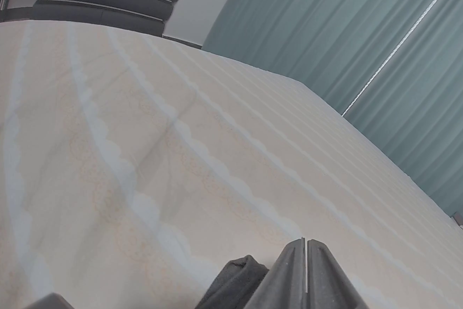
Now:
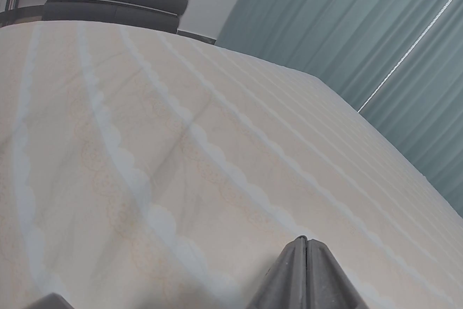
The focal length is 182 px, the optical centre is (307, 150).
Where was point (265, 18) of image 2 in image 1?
[250, 24]
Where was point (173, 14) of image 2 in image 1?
[158, 19]
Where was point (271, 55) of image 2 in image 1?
[256, 60]
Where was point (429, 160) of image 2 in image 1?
[413, 161]
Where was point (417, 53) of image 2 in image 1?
[398, 57]
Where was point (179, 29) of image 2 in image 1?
[164, 34]
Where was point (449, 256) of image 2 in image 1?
[436, 250]
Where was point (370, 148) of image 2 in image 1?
[354, 149]
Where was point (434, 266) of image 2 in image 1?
[421, 260]
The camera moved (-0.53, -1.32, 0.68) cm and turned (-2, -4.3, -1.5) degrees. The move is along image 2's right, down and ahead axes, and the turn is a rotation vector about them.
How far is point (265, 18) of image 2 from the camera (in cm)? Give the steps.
Match in image 1: (250, 24)
Lens distortion: too large to triangulate
Depth by eye: about 142.5 cm
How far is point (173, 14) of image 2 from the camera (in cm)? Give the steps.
Match in image 1: (158, 19)
Lens distortion: too large to triangulate
Depth by eye: about 110.5 cm
